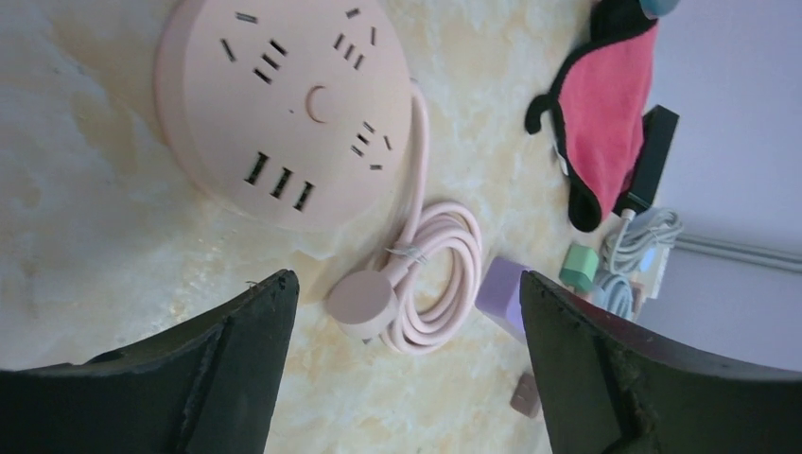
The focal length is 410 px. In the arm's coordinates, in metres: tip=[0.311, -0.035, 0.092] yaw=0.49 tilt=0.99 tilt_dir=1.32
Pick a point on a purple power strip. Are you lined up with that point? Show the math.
Purple power strip: at (499, 290)
Where the gripper would land, going straight down: (290, 241)
Gap right in the picture ≈ 0.181 m
Gap up in the picture ≈ -0.071 m
Picture right, in the arm's axes = (cos(yaw), sin(yaw)) = (cos(0.49), sin(0.49)) = (0.882, 0.471)
Picture up, in the arm's axes = (-sin(yaw), cos(yaw)) = (-0.471, 0.882)
Move = gap right × picture right + gap up × picture up = 0.181 × (0.882, 0.471) + (-0.071) × (-0.471, 0.882) = (0.193, 0.023) m
Target = tip + move = (0.311, -0.035) + (0.193, 0.023) = (0.504, -0.012) m
Distance to move = √(0.193² + 0.023²) = 0.194 m
Lined up (within 0.02 m)? 0.194 ≥ 0.02, so no
